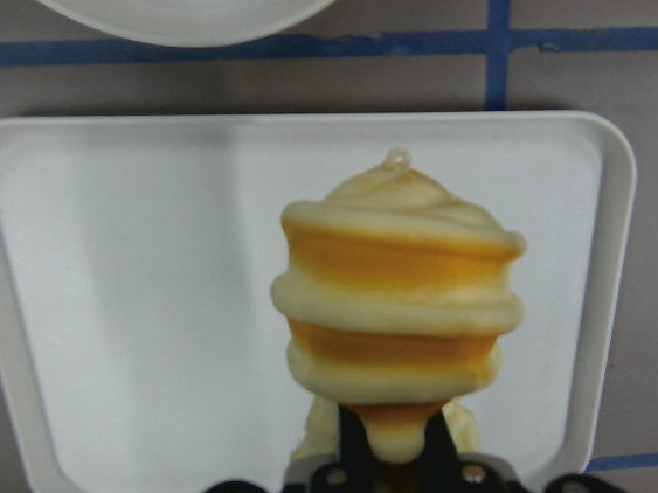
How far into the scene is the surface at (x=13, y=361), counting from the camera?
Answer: approximately 10.9 in
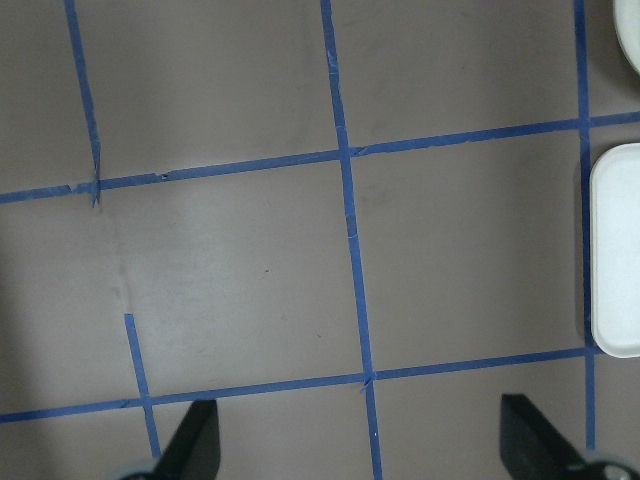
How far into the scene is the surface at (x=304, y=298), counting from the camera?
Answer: approximately 19.2 in
